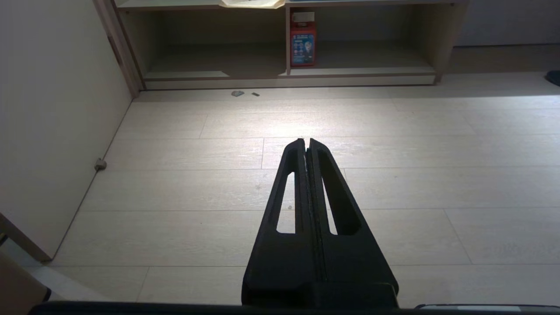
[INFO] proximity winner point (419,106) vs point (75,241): Point (75,241)
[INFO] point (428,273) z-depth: 77.1 centimetres
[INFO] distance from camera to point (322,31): 181.7 centimetres
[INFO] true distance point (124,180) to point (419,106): 135.5 centimetres
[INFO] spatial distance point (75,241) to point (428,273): 105.3 centimetres
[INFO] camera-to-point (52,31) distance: 94.3 centimetres
